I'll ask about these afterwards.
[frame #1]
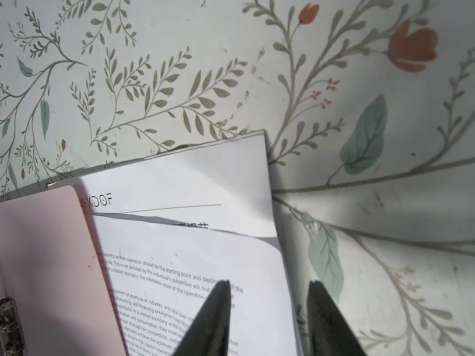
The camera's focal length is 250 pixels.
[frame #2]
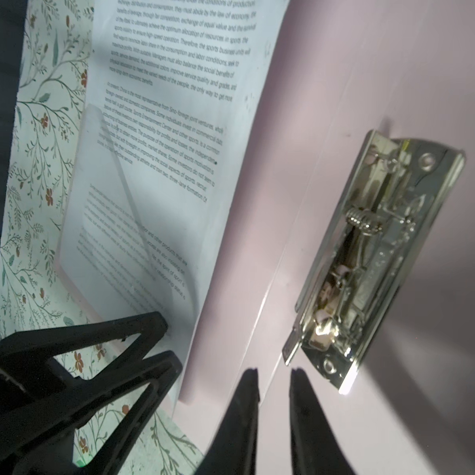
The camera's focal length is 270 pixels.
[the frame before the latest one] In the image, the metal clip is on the left.
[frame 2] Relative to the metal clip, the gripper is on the left.
